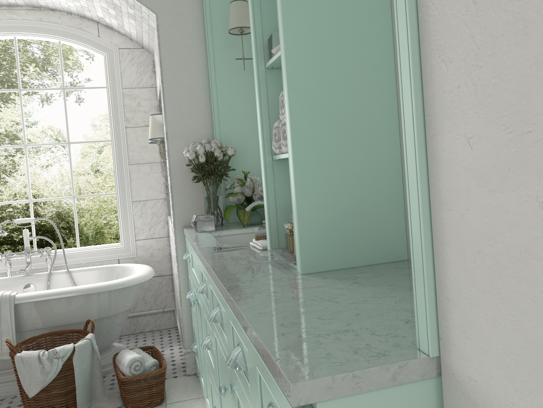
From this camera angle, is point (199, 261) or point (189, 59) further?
point (189, 59)

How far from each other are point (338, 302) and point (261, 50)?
4.09 feet

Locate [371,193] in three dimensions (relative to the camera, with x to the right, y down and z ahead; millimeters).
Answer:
(382, 34, 1787)

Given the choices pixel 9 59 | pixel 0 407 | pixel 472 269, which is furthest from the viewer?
pixel 9 59

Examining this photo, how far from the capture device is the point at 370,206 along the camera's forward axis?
1.79m

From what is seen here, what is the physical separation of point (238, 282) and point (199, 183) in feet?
6.58

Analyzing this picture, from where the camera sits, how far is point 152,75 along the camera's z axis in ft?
15.3

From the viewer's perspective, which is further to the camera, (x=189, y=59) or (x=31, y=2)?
(x=31, y=2)

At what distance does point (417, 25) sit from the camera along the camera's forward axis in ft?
2.99

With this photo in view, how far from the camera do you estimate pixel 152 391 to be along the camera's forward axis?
314cm

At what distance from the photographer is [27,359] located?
2906mm

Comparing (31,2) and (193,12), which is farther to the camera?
(31,2)

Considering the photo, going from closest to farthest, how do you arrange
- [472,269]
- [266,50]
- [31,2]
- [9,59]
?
[472,269], [266,50], [31,2], [9,59]

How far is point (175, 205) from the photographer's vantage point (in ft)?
11.7

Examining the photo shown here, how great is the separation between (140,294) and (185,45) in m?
2.50

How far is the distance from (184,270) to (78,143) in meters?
1.86

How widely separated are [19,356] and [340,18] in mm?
2762

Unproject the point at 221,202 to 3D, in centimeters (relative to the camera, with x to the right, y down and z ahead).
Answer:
(-36, 13, 340)

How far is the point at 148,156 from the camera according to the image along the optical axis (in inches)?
184

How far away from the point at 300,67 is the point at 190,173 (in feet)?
6.71

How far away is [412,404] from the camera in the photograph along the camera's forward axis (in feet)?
3.06

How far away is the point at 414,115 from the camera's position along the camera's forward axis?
916 millimetres

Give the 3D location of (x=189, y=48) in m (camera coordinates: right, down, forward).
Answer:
(-0.63, -1.03, 3.57)
